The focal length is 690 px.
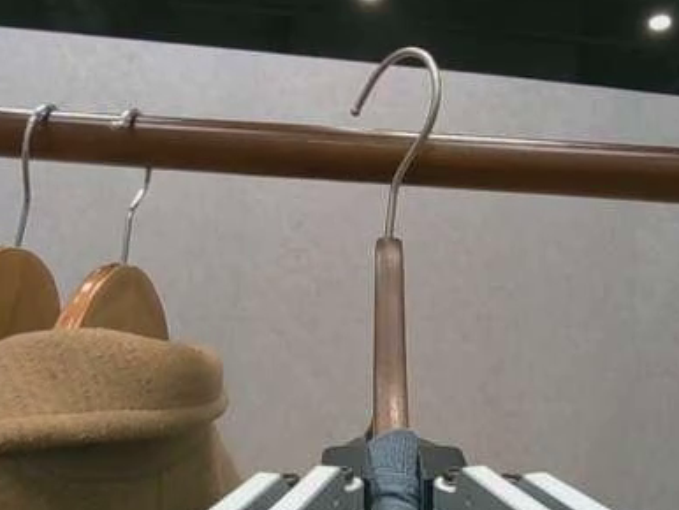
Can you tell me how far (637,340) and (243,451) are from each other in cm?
118.5

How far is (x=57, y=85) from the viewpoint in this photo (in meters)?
2.03

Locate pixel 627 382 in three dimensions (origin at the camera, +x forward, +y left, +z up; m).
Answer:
(1.971, -0.843, -0.374)

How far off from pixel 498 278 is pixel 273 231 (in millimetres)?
667

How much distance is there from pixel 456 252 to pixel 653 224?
1.966 feet

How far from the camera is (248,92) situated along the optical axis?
2.02 meters

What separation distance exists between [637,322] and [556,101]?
70.0 cm

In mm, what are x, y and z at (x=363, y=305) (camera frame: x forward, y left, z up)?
(1976, -71, -146)

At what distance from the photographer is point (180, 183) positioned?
199.4 centimetres

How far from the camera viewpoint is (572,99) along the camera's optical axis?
204.3 centimetres

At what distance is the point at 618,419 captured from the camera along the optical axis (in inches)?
76.98

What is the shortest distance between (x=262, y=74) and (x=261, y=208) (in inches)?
15.15

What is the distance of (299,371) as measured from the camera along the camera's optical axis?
1.95 metres

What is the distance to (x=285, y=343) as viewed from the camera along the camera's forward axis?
77.08 inches

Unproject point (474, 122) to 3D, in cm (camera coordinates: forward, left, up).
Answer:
(204.0, -39.7, 38.6)

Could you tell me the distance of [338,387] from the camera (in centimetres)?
194.5

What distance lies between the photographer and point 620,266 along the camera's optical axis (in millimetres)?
2017

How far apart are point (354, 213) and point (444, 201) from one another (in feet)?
0.86
